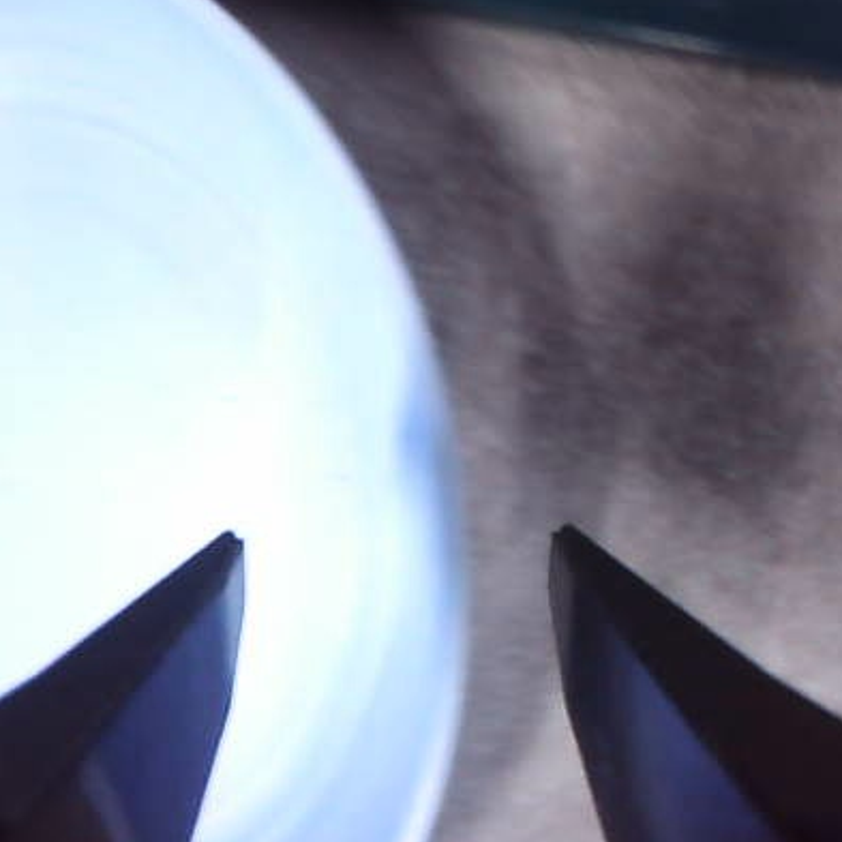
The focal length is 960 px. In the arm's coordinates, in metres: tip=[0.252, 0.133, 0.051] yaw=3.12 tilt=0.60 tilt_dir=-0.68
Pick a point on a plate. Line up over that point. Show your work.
Plate: pixel (58, 311)
Where the gripper would land: (487, 517)
Error right in the image: about -0.081 m
Error up in the image: about 0.031 m
Image right, in the arm's axes = (cos(yaw), sin(yaw)) = (cos(3.12), sin(3.12)) = (-1.000, 0.022)
Image up, in the arm's axes = (-sin(yaw), cos(yaw)) = (-0.022, -1.000)
Move = error right * image right + error up * image up = -0.081 * (-1.000, 0.022) + 0.031 * (-0.022, -1.000) = (0.080, -0.033) m
Goal = tip + move = (0.252, 0.133) + (0.080, -0.033) = (0.332, 0.100) m
Length of the move = sqrt(0.080^2 + (-0.033)^2) = 0.087 m
Lined up to begin with (within 0.02 m)? 0.087 >= 0.02, so no
